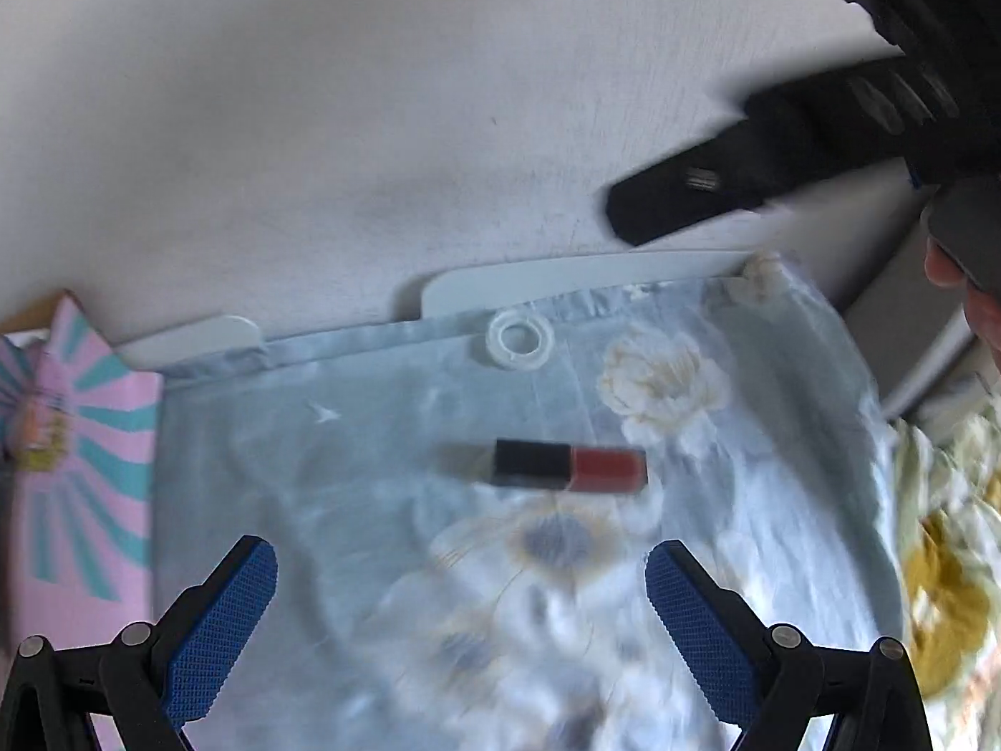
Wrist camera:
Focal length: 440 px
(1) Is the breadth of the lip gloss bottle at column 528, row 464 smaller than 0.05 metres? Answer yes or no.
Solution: Yes.
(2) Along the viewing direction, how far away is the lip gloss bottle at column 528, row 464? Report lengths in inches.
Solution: ~9.1 inches.
